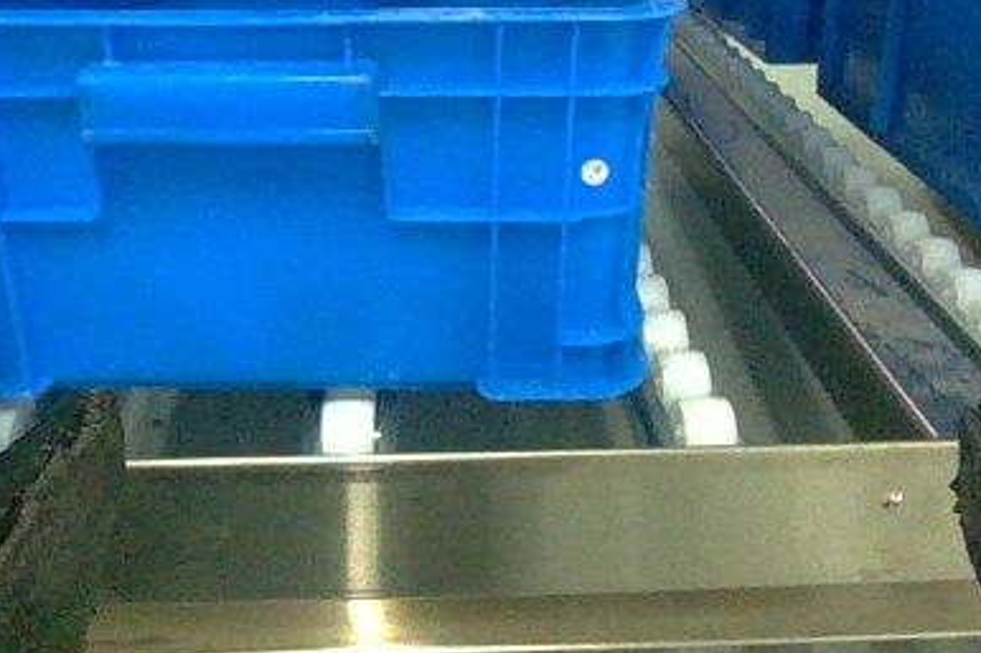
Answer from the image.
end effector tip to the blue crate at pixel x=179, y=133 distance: 10.9 in
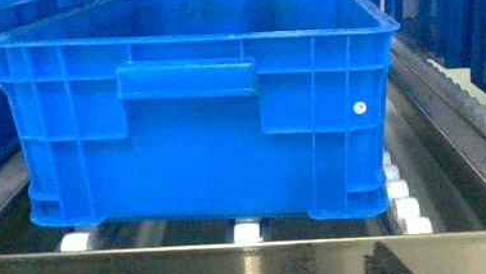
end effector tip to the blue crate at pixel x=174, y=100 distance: 12.6 in
